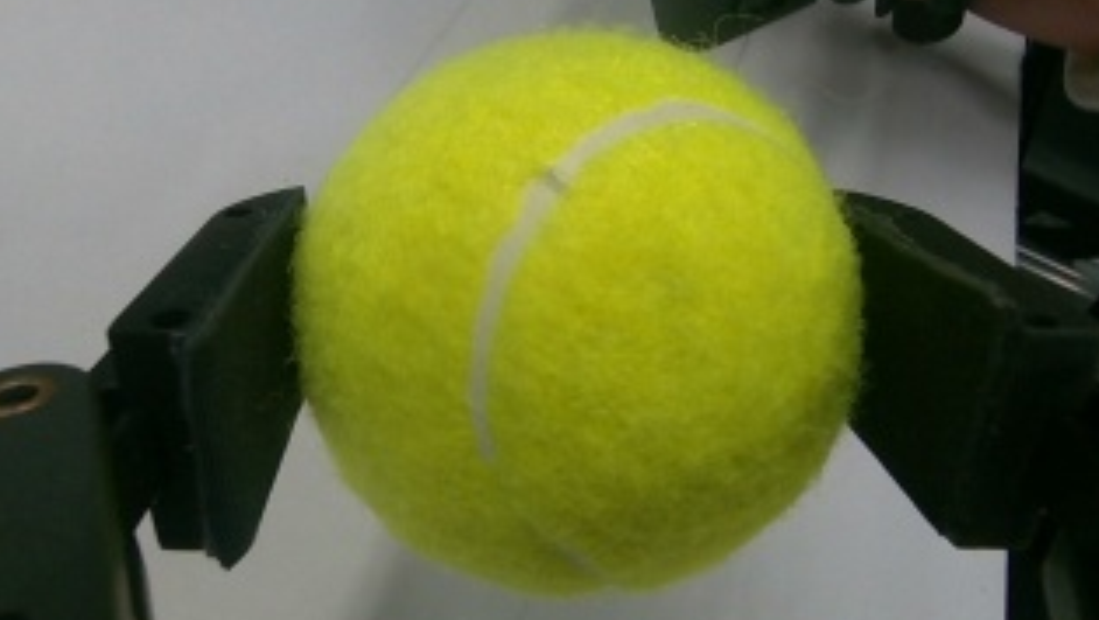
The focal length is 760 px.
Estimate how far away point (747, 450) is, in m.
0.08
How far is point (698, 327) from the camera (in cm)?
7.9
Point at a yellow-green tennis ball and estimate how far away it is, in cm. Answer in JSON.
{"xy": [579, 278], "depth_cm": 7.7}
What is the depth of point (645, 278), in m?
0.08
